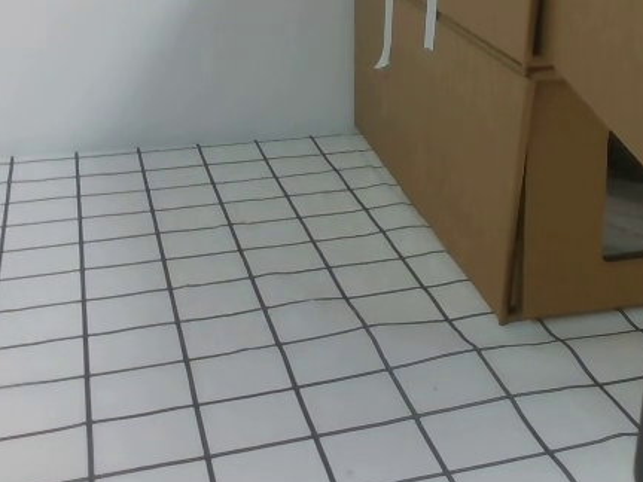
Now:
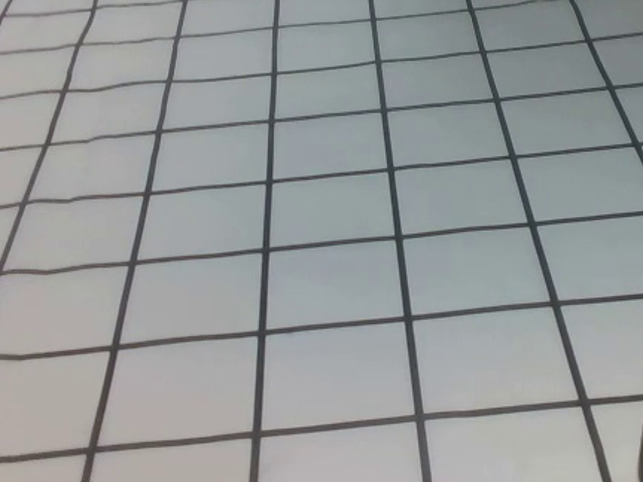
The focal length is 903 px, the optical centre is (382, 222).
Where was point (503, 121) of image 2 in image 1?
[213, 480]
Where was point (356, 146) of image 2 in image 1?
out of view
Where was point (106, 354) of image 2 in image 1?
out of view
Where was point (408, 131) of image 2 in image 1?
out of view
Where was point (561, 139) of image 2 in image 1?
out of view
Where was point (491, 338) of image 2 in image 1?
out of view
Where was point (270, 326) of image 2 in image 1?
out of view
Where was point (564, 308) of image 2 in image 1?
out of view
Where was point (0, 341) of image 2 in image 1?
out of view
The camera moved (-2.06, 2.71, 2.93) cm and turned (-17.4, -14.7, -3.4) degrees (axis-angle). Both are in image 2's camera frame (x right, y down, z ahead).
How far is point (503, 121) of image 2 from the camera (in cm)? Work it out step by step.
In image 1: (213, 480)
Lens distortion: small
With the camera's turn undone = (213, 480) rotated by (17.4, 14.7, 3.4) degrees = (444, 193)
Shift in y = 193 - 121 = 72 px
Pixels from centre = 193 - 222 = -29 px
Depth = (focal length * move down - pixels from centre * move ahead) / shift = (903 * 2.71 - (-29) * 2.93) / 72 = (2447.13 - (-84.97)) / 72 = 2532.1 / 72 = 35.2 cm
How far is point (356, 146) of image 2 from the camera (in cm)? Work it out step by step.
In image 1: out of view, so can't triangulate
Depth by eye ~ 35.4 cm
